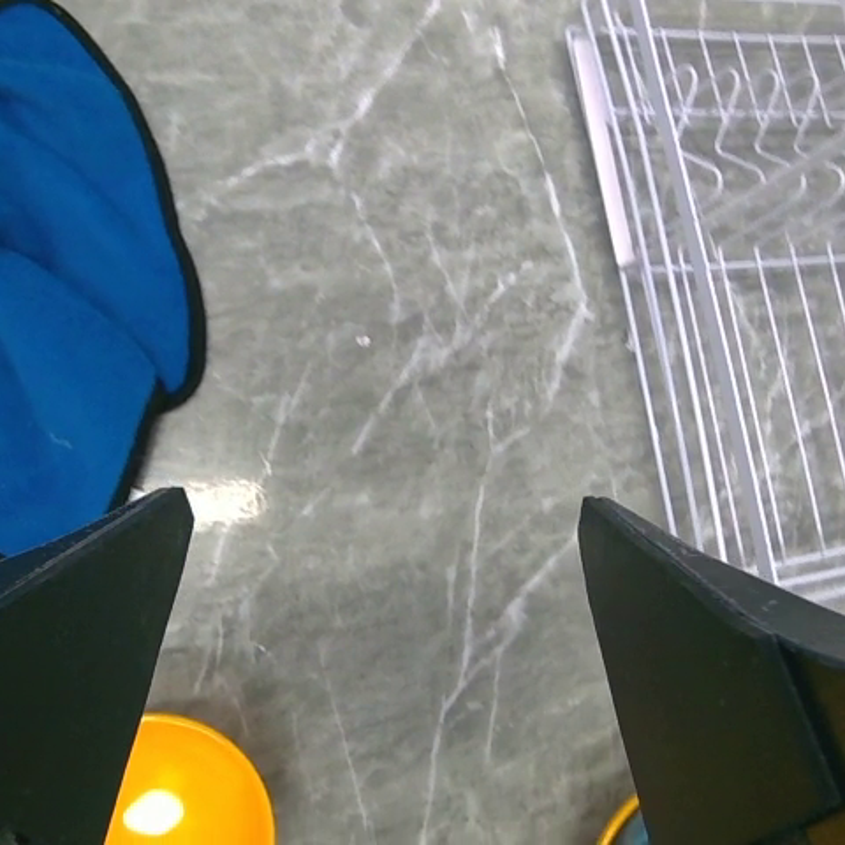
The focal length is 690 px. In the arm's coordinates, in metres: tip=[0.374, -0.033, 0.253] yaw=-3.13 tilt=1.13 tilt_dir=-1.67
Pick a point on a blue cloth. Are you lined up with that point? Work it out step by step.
Blue cloth: pixel (27, 317)
Spot straight below the gripper: (302, 557)
Offset right in the picture ≈ -0.142 m
Offset up in the picture ≈ 0.110 m
Picture right, in the arm's axes = (cos(yaw), sin(yaw)) = (cos(-3.13), sin(-3.13)) = (-1.000, -0.012)
Picture up, in the arm's axes = (-sin(yaw), cos(yaw)) = (0.012, -1.000)
Move = offset right * picture right + offset up * picture up = -0.142 * (-1.000, -0.012) + 0.110 * (0.012, -1.000) = (0.143, -0.108) m
New position = tip + move = (0.374, -0.033) + (0.143, -0.108) = (0.517, -0.141) m
Length of the move = sqrt(0.143^2 + (-0.108)^2) = 0.179 m
Lined up (within 0.02 m)? 0.179 >= 0.02, so no
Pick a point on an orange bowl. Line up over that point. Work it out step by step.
Orange bowl: pixel (191, 791)
Spot straight below the gripper: (302, 557)
Offset right in the picture ≈ -0.049 m
Offset up in the picture ≈ -0.111 m
Picture right, in the arm's axes = (cos(yaw), sin(yaw)) = (cos(-3.13), sin(-3.13)) = (-1.000, -0.012)
Picture up, in the arm's axes = (-sin(yaw), cos(yaw)) = (0.012, -1.000)
Move = offset right * picture right + offset up * picture up = -0.049 * (-1.000, -0.012) + (-0.111) * (0.012, -1.000) = (0.048, 0.112) m
New position = tip + move = (0.374, -0.033) + (0.048, 0.112) = (0.422, 0.079) m
Length of the move = sqrt(0.048^2 + 0.112^2) = 0.122 m
Already lined up (within 0.02 m)? 0.122 >= 0.02, so no
